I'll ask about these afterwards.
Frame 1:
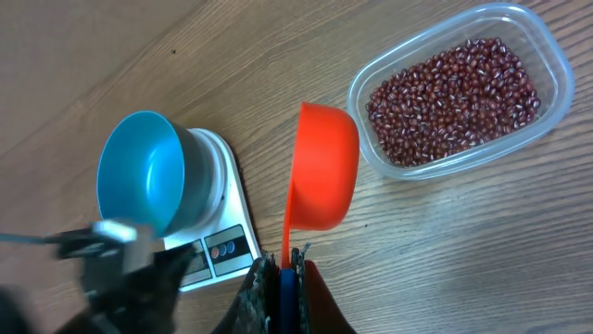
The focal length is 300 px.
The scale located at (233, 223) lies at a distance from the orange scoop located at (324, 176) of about 31 cm.
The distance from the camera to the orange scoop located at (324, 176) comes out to 11 cm.
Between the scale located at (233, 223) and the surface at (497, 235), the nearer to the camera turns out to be the surface at (497, 235).
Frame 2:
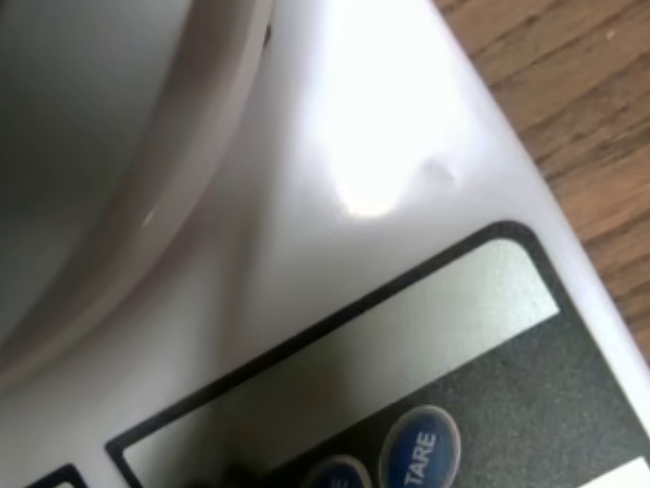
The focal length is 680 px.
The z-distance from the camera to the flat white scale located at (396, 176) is 10 cm.
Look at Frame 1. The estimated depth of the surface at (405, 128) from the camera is 29 cm.
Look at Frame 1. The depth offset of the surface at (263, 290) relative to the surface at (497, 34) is -19 cm.
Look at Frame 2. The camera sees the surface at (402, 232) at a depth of 10 cm.
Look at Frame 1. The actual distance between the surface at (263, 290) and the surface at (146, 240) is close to 24 cm.
